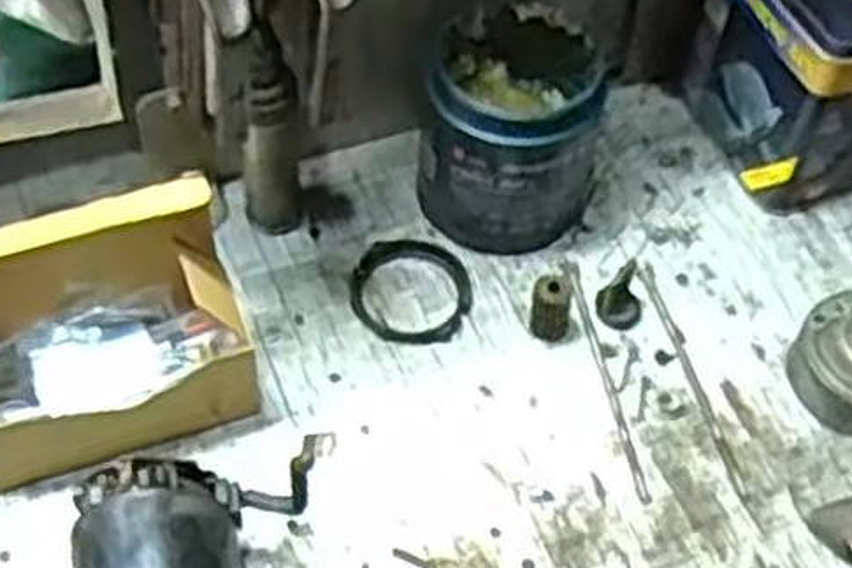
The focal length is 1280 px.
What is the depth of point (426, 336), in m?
0.675
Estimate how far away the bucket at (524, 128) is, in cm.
68.7
